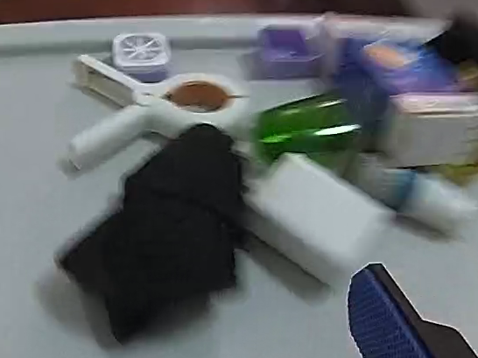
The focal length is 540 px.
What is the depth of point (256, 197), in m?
0.228
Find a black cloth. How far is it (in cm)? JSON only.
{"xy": [163, 254], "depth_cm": 19.5}
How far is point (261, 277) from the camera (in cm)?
21.9
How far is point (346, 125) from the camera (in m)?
0.255
